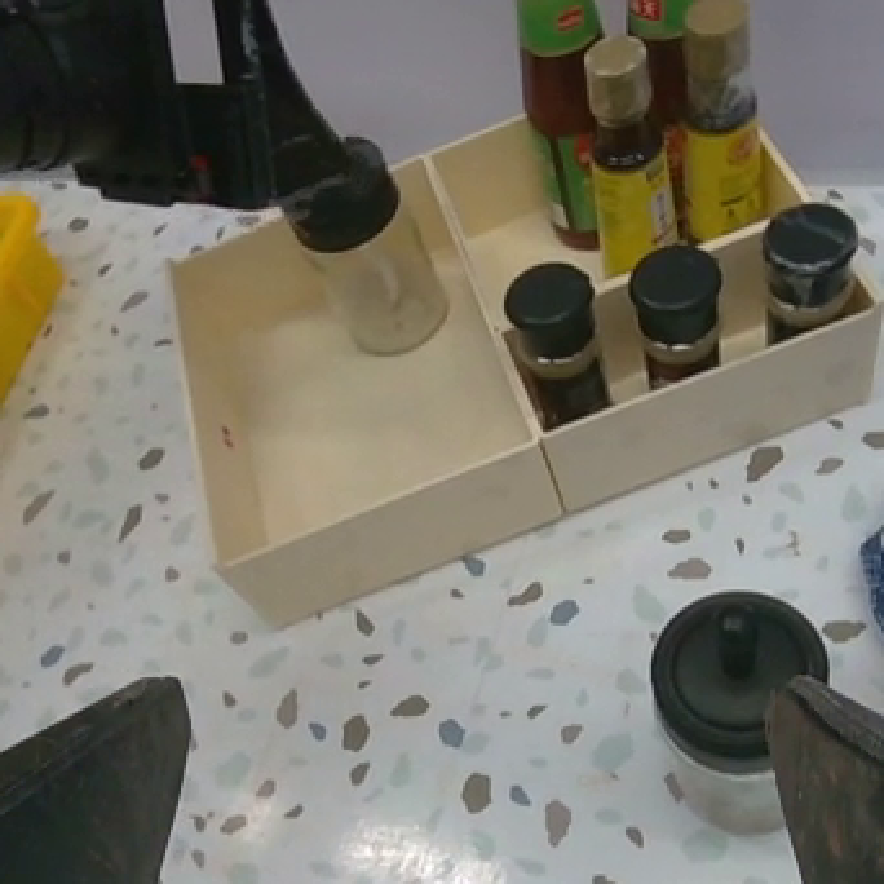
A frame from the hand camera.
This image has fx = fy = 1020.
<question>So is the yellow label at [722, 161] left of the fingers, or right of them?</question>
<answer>right</answer>
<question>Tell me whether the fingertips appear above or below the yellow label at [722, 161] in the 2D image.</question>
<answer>below</answer>
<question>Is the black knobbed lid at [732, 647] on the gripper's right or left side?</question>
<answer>right</answer>
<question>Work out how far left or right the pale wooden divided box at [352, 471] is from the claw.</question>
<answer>left: 7.2 cm</answer>
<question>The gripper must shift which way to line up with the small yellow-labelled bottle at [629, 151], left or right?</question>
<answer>right</answer>
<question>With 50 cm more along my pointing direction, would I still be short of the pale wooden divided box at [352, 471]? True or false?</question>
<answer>false</answer>
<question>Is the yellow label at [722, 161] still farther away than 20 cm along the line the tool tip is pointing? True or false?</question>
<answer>true</answer>
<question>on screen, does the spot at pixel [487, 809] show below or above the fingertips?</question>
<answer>below</answer>
